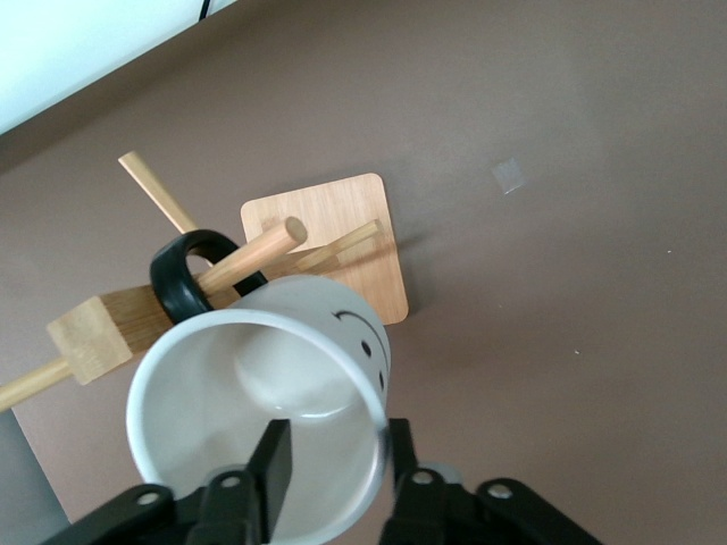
| the black loop handle distance from fingertips | 7.9 centimetres |
| tool tip to the cup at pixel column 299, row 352 | 5.4 centimetres |
